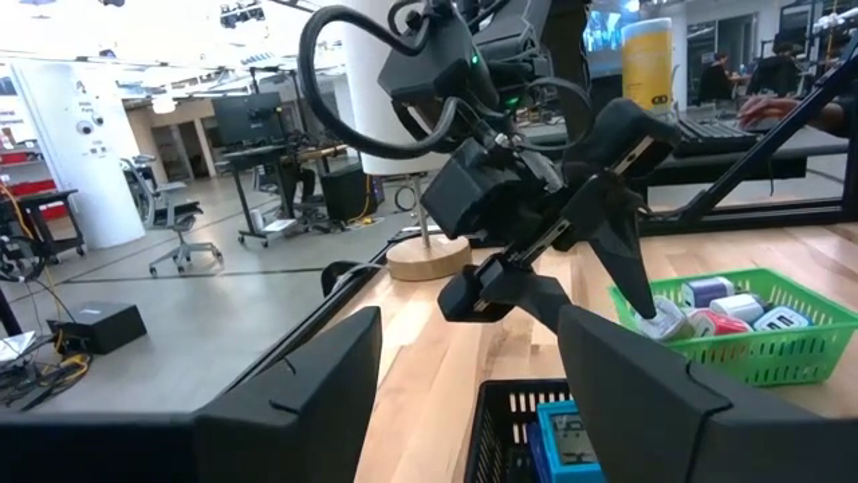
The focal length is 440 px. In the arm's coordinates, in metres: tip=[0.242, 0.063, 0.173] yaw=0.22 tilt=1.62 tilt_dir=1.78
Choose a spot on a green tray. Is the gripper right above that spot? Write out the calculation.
Green tray: at (791, 356)
Where the gripper would land: below the picture
Offset right in the picture ≈ 0.231 m
Offset up in the picture ≈ 0.183 m
Picture right, in the arm's axes = (cos(yaw), sin(yaw)) = (cos(0.22), sin(0.22)) = (0.976, 0.218)
Picture up, in the arm's axes = (-sin(yaw), cos(yaw)) = (-0.218, 0.976)
Move = offset right × picture right + offset up × picture up = 0.231 × (0.976, 0.218) + 0.183 × (-0.218, 0.976) = (0.186, 0.229) m
Goal = tip + move = (0.242, 0.063) + (0.186, 0.229) = (0.428, 0.292) m
Length of the move = √(0.186² + 0.229²) = 0.295 m
Lined up (within 0.02 m)? 0.295 ≥ 0.02, so no
